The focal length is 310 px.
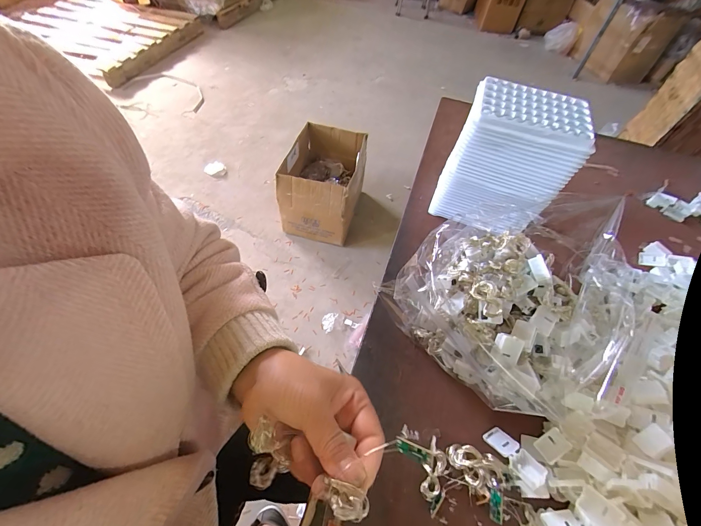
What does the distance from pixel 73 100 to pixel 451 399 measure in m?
0.385

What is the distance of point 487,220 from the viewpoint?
42.9cm

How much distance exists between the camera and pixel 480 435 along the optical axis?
0.304m

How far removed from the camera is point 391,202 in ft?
4.974

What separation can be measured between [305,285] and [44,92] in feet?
3.518

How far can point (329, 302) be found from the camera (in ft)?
3.881

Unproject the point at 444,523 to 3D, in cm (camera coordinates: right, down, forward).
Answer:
(7.9, 21.9, 25.7)

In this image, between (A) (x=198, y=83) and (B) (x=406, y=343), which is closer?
(B) (x=406, y=343)

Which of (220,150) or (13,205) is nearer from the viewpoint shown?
(13,205)

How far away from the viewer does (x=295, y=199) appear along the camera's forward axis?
3.756 ft

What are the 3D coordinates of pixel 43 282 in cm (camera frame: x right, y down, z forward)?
(-15.6, 1.0, 15.6)

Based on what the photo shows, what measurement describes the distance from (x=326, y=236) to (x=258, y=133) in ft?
2.963

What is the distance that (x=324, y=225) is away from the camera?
121.3 cm

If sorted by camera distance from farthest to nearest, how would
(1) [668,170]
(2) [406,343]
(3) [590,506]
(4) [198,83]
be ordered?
(4) [198,83], (1) [668,170], (2) [406,343], (3) [590,506]

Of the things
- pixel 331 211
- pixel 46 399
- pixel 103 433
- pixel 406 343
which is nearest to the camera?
pixel 46 399

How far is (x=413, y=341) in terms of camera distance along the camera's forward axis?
351mm

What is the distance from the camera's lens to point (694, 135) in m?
0.976

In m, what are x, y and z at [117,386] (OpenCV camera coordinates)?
(-0.137, 0.073, 0.181)

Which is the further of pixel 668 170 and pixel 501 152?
pixel 668 170

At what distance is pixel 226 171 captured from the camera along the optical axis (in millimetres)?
1501

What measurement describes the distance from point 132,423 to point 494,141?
41.4cm

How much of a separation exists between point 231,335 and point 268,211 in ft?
3.983

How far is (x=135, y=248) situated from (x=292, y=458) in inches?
6.91
